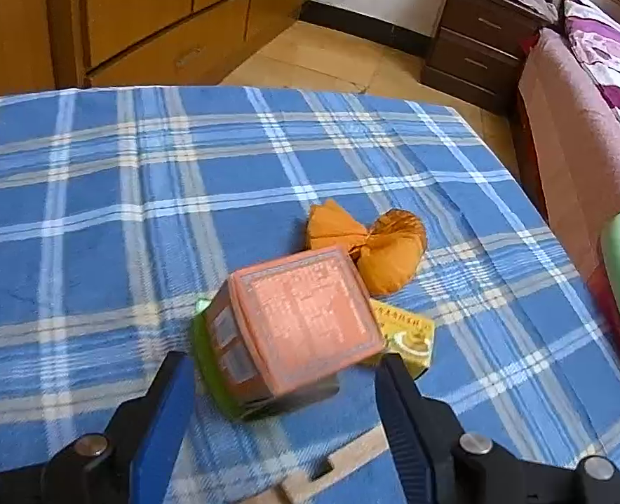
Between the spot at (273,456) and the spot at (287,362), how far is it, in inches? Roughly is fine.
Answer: 2 inches
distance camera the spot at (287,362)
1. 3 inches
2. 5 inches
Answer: 2. 5 inches
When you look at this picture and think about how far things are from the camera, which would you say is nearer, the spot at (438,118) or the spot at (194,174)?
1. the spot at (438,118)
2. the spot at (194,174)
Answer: 2. the spot at (194,174)
